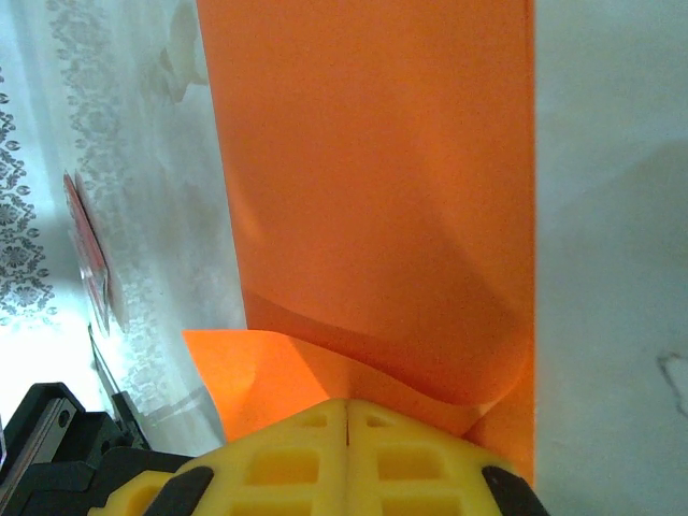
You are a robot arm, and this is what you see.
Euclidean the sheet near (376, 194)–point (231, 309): 91 millimeters
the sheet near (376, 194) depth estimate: 78 millimeters
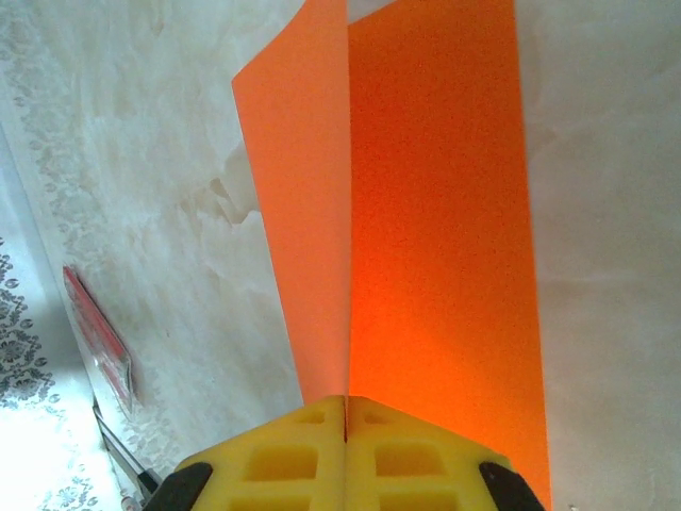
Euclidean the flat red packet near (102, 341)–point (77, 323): 139 millimeters
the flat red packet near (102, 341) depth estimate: 413 millimeters
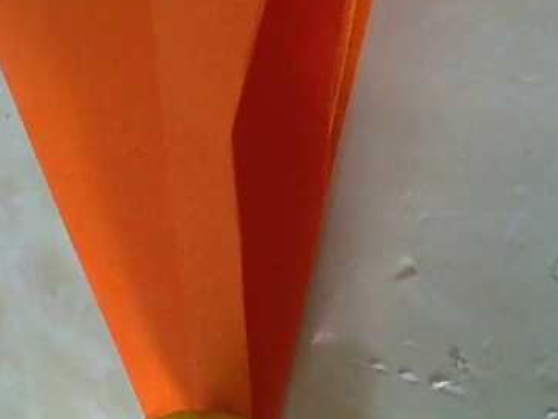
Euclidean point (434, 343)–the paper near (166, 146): 48 millimeters
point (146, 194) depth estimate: 100 millimeters
